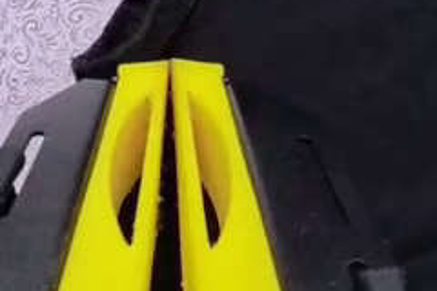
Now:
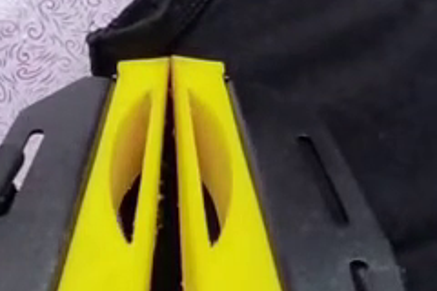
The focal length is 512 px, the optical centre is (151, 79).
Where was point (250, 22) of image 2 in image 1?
[244, 21]
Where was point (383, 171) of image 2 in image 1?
[379, 166]
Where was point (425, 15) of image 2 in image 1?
out of view
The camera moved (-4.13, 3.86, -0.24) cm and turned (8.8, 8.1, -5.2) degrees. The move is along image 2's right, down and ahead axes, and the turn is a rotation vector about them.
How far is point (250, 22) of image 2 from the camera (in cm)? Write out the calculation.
Same point in image 1: (244, 21)
Lens distortion: small
Corrected for the turn = (244, 21) rotated by (-8.8, -8.1, 5.2) degrees = (172, 105)
Parallax in y = 105 − 22 = 83 px
Pixels from centre = 105 − 79 = 26 px
Depth = (focal length × move down − pixels from centre × move ahead) / parallax = (512 × 3.86 − 26 × (-0.24)) / 83 = (1976.32 − (-6.24)) / 83 = 1982.56 / 83 = 23.9 cm
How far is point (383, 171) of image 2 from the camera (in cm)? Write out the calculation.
Same point in image 1: (379, 166)
Lens distortion: too large to triangulate
Depth by eye ≈ 22.5 cm
